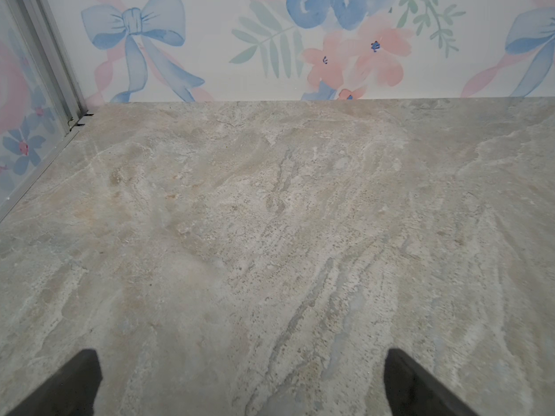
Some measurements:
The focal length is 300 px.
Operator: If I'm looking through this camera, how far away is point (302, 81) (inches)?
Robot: about 17 inches
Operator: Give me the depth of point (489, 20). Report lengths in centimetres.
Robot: about 41 centimetres
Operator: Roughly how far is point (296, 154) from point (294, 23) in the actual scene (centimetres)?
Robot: about 19 centimetres
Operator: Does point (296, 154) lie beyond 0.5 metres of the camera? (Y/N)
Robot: N
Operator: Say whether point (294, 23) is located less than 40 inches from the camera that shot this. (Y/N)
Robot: Y
